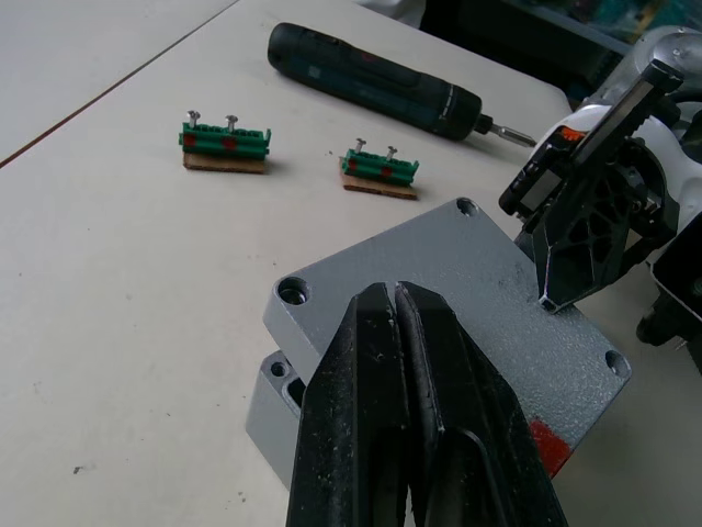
**Depth of the surface at (475, 262) from the viewer? I need it in centimeters. Answer in JSON.**
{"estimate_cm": 14}

**Depth of the surface at (409, 79) from the viewer? I need it in centimeters. Answer in JSON.**
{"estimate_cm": 32}

**Depth of the surface at (305, 279) from the viewer? I need it in centimeters. Answer in JSON.**
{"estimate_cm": 12}

**Depth of the surface at (519, 348) from the viewer? I need it in centimeters. Answer in JSON.**
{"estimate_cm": 12}

